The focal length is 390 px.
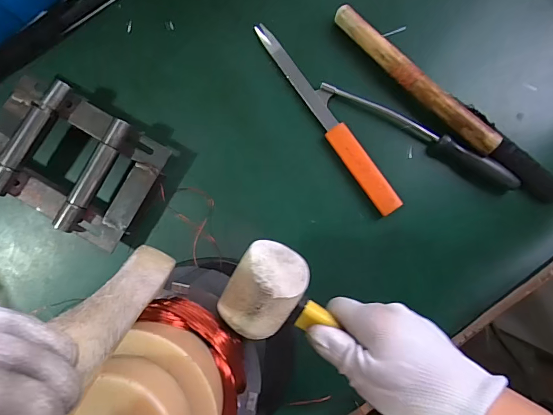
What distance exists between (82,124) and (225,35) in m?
0.200

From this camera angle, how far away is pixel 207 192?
1.540 ft

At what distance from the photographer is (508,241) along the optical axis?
1.470ft

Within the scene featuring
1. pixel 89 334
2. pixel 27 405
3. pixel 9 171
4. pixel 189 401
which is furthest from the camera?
pixel 9 171

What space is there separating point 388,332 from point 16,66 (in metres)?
0.520

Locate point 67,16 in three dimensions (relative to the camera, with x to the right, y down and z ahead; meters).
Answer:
(-0.255, -0.233, 0.477)

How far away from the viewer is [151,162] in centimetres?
44.2

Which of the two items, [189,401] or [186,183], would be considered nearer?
[189,401]

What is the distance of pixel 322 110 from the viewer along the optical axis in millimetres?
464

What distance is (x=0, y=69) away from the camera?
482 mm

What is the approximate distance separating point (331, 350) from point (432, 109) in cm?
31.0

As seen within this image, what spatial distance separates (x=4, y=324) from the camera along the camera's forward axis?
4.65 inches

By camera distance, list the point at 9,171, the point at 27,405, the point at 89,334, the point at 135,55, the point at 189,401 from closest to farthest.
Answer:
1. the point at 27,405
2. the point at 89,334
3. the point at 189,401
4. the point at 9,171
5. the point at 135,55

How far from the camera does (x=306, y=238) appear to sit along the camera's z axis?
1.523ft

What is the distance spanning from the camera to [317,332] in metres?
0.275

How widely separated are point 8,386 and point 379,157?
0.424 meters

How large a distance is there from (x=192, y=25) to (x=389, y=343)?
427mm

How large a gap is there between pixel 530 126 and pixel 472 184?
10.4 centimetres

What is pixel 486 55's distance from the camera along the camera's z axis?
449mm

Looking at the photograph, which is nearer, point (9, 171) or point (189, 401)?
point (189, 401)

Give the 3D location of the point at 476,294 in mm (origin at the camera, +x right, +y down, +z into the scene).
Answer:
(229, 99, 448)

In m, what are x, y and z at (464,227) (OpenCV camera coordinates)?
(0.216, 0.023, 0.450)
